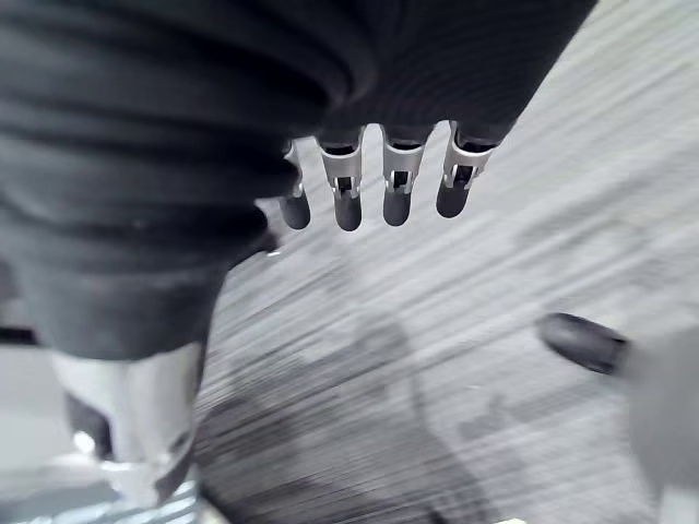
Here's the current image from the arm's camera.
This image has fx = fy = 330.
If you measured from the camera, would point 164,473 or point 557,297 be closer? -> point 164,473
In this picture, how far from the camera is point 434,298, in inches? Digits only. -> 24.6
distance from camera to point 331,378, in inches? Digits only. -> 26.4
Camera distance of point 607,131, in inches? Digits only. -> 22.0
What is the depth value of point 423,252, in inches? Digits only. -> 25.6
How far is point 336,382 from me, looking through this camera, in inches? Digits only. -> 26.1
